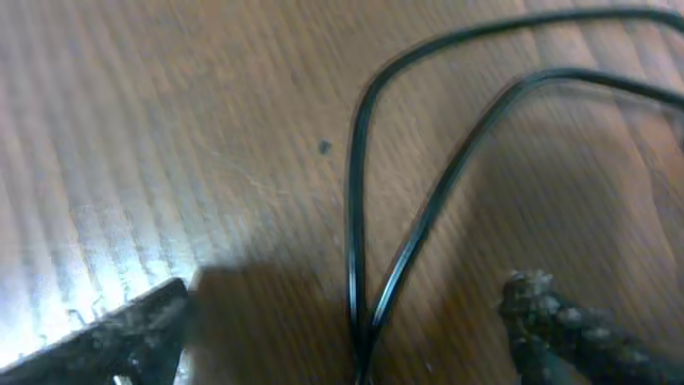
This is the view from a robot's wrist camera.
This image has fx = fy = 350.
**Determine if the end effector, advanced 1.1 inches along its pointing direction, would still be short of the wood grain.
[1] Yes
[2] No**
[1]

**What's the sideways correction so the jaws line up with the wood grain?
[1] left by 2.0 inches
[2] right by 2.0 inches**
[1]

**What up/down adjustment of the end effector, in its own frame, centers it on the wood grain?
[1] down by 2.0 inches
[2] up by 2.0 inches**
[2]

